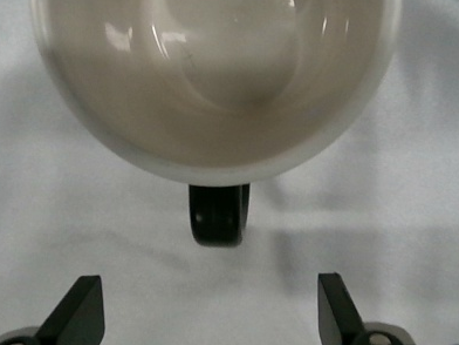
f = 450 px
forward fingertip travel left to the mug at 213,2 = 4.2 cm.
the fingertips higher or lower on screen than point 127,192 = Lower.
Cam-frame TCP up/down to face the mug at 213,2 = Up.
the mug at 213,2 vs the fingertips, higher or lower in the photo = Higher.
